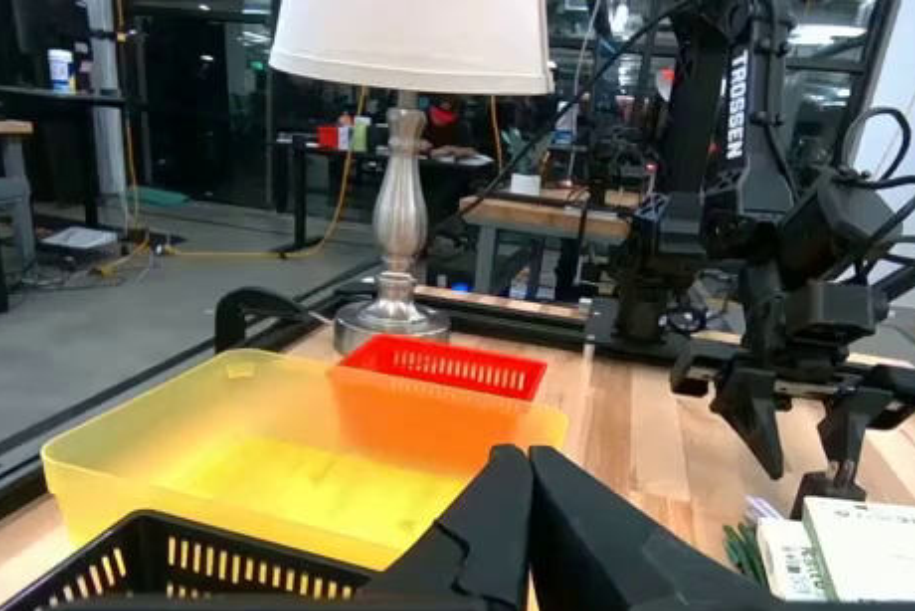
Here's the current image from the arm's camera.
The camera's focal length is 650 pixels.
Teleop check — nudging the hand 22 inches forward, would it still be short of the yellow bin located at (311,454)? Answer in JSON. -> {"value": false}
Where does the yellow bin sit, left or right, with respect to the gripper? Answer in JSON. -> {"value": "left"}
